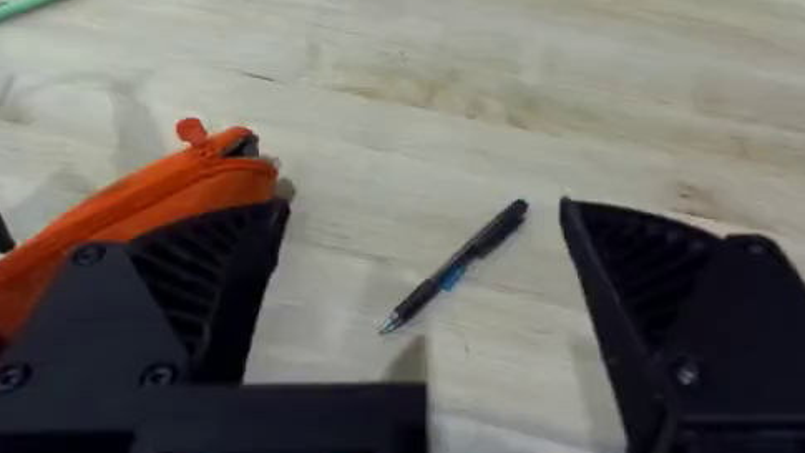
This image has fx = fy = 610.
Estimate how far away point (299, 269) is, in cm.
45.2
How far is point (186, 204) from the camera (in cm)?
39.1
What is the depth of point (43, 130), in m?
0.509
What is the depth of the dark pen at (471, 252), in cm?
45.0
